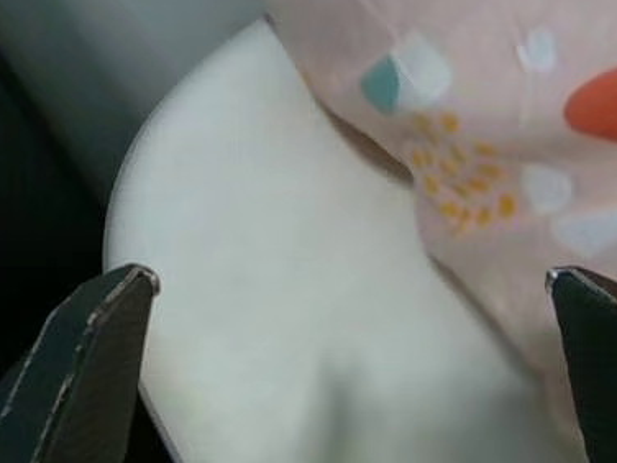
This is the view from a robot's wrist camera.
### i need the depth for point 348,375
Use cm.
24.7 centimetres

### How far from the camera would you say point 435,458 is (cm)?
22.4 centimetres

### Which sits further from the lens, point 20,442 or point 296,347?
point 296,347

